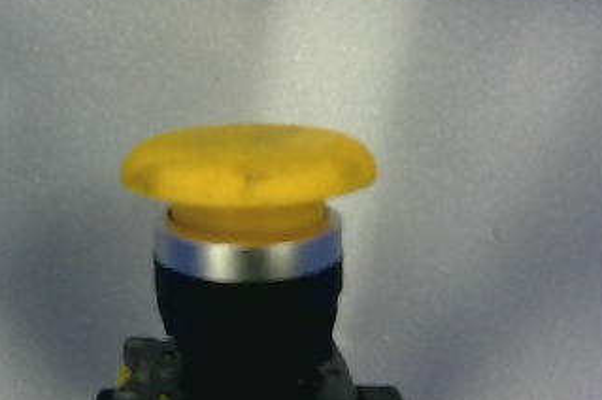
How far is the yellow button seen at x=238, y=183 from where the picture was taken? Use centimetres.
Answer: Somewhere near 13.3 centimetres.
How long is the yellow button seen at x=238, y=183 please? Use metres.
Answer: Probably 0.039 metres.
